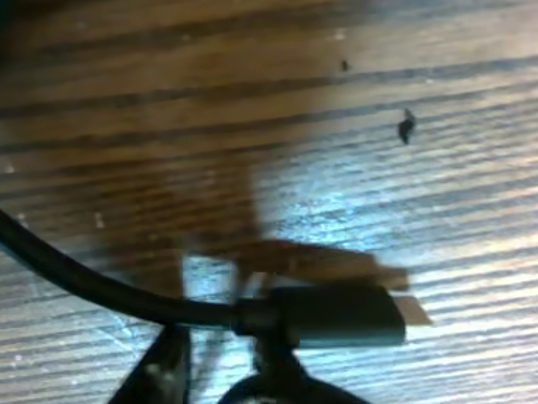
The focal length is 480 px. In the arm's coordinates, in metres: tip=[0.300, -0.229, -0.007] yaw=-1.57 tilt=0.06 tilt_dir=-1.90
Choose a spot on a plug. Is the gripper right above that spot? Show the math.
Plug: at (338, 316)
Where the gripper would land: (226, 346)
Offset right in the image ≈ 0.020 m
Offset up in the image ≈ 0.013 m
Image right, in the arm's axes = (cos(yaw), sin(yaw)) = (cos(-1.57), sin(-1.57)) = (0.001, -1.000)
Image up, in the arm's axes = (-sin(yaw), cos(yaw)) = (1.000, 0.001)
Move = offset right × image right + offset up × image up = 0.020 × (0.001, -1.000) + 0.013 × (1.000, 0.001) = (0.013, -0.020) m
Target = tip + move = (0.300, -0.229) + (0.013, -0.020) = (0.313, -0.249) m
Distance to move = √(0.013² + (-0.020)²) = 0.024 m
Lined up (within 0.02 m)? 0.024 ≥ 0.02, so no
